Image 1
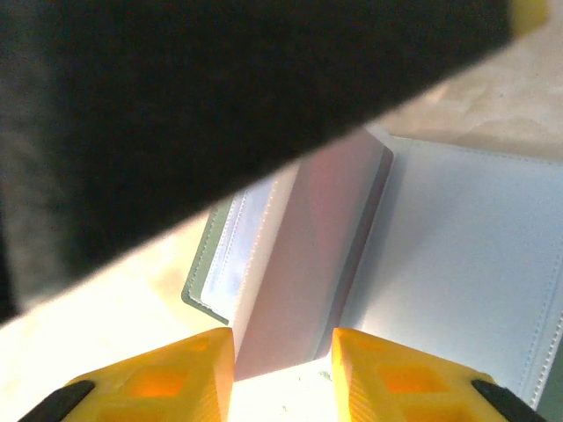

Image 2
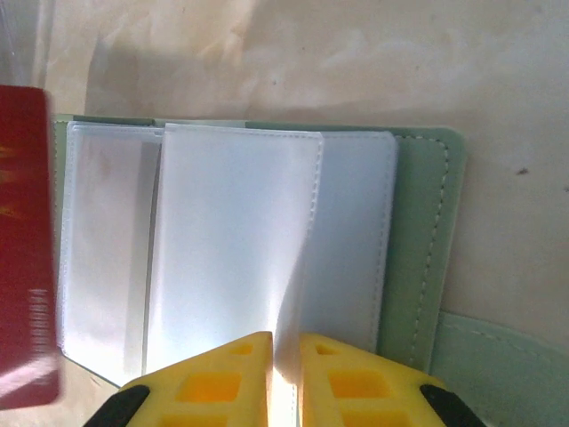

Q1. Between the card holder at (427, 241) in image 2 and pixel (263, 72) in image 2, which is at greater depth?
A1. pixel (263, 72) in image 2

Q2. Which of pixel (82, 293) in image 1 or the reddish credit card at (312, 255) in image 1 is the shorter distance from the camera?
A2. the reddish credit card at (312, 255) in image 1

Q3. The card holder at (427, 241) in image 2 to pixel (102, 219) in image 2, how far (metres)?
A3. 0.119m

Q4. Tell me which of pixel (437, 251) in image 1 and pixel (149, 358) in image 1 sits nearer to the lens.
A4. pixel (149, 358) in image 1

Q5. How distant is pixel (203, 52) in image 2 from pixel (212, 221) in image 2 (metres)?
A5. 0.058m

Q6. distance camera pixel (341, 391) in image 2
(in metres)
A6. 0.070m

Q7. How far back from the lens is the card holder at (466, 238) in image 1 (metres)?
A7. 0.118m

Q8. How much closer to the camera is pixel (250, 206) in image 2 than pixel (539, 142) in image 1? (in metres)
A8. 0.025m

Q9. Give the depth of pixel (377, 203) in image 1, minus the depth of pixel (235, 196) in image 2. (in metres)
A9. 0.037m

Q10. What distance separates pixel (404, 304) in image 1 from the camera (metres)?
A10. 0.123m

